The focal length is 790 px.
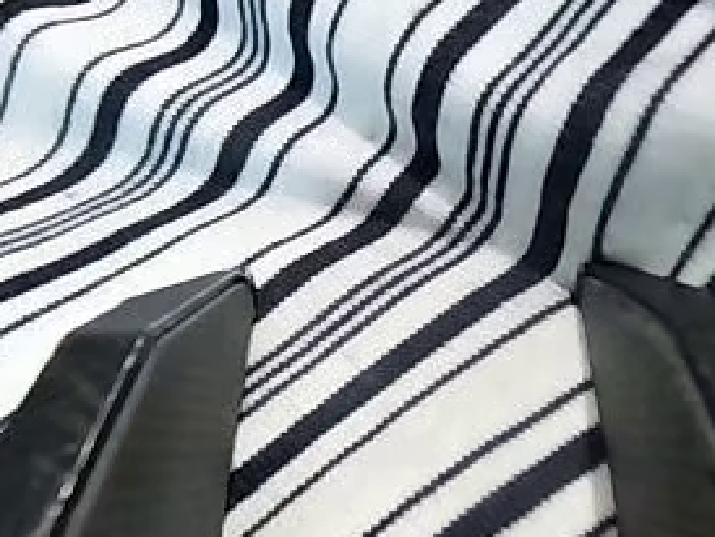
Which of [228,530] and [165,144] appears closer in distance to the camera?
[228,530]

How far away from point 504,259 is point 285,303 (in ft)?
0.10

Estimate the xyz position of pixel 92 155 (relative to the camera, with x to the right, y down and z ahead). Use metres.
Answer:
(-0.043, -0.019, 0.133)

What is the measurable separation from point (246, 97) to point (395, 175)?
1.13 inches

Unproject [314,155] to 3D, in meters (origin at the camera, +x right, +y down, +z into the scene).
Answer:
(-0.006, -0.017, 0.120)

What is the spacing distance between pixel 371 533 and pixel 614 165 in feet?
0.17

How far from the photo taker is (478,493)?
8.8cm

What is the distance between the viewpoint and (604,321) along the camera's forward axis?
88 mm

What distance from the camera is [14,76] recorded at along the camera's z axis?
5.45 inches

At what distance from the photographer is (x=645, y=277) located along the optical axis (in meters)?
0.09

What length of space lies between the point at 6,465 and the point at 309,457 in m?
0.04

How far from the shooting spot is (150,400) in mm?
72

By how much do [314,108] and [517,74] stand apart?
35mm

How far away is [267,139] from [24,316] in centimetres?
4.2

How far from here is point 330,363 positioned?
101mm

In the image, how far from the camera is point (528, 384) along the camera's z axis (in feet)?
0.31

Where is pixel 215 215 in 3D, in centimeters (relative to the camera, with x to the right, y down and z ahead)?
(-2.1, -0.8, 12.1)

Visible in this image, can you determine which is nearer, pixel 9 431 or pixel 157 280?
pixel 9 431

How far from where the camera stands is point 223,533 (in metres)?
0.09

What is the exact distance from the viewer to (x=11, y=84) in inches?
5.46
